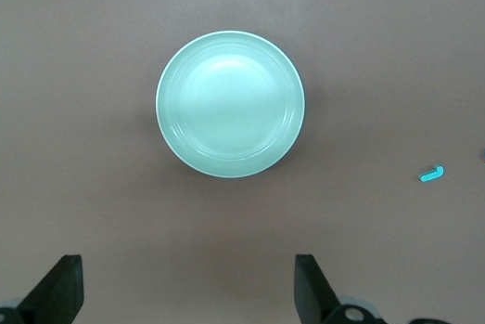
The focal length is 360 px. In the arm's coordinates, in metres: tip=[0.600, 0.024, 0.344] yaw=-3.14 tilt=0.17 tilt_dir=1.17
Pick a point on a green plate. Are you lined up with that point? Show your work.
Green plate: at (231, 105)
Where the gripper would land: (221, 110)
Offset right in the image ≈ 0.013 m
Offset up in the image ≈ 0.007 m
Image right, in the arm's axes = (cos(yaw), sin(yaw)) = (cos(-3.14), sin(-3.14)) = (-1.000, -0.002)
Image up, in the arm's axes = (-sin(yaw), cos(yaw)) = (0.002, -1.000)
Move = offset right × image right + offset up × image up = 0.013 × (-1.000, -0.002) + 0.007 × (0.002, -1.000) = (-0.013, -0.007) m
New position = tip + move = (0.600, 0.024) + (-0.013, -0.007) = (0.587, 0.017) m
Length of the move = √((-0.013)² + (-0.007)²) = 0.015 m
Lined up (within 0.02 m)? 0.015 < 0.02, so yes
